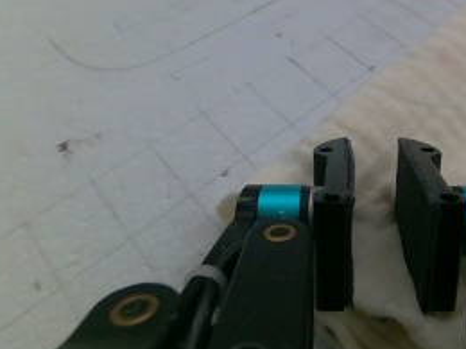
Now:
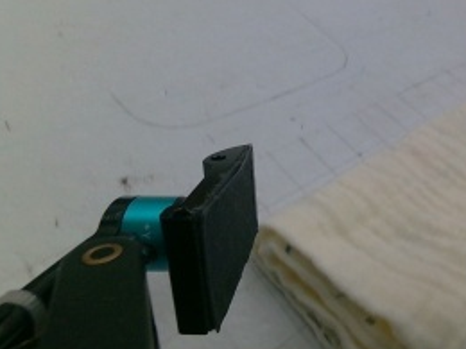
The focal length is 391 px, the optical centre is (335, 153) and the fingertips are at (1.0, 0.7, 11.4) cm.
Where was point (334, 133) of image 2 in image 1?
[335, 44]
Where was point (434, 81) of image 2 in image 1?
out of view
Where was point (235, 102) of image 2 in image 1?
[204, 25]
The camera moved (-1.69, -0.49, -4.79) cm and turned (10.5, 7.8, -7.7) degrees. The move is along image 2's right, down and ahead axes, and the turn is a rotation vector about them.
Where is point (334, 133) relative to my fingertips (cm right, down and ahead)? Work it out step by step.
Same point in image 1: (335, 44)
Lens distortion: small
Corrected for the turn = (335, 44) rotated by (-10.5, -7.8, 7.7) degrees = (292, 115)
Shift in x = 292 − 334 = -42 px
Pixels from centre = 292 − 335 = -43 px
Depth = (focal length × move right − pixels from centre × move ahead) / shift = (391 × (-1.69) − (-43) × (-4.79)) / (-42) = (-660.79 − 205.97) / (-42) = -866.76 / (-42) = 20.6 cm
Right of the camera = (x − centre x) × depth / focal length = (334 − 335) × 20.6 / 391 = -0.1 cm
Down from the camera = (y − centre y) × depth / focal length = (133 − 153) × 20.6 / 391 = -1.1 cm
From the fingertips = (right, down, depth) − fingertips = (-0.1, -1.1, 20.6) − (1.0, 0.7, 11.4) = (-1.1, -1.8, 9.2) cm
Between the fingers? no
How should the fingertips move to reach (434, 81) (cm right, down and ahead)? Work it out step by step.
Same point in image 1: out of view, so can't triangulate
Depth by eye ≈ 26.7 cm
Right of the camera = (x − centre x) × depth / focal length = (434 − 335) × 26.7 / 391 = 6.8 cm
Down from the camera = (y − centre y) × depth / focal length = (81 − 153) × 26.7 / 391 = -4.9 cm
From the fingertips = (right, down, depth) − fingertips = (6.8, -4.9, 26.7) − (1.0, 0.7, 11.4) = (5.8, -5.6, 15.3) cm
Between the fingers? no
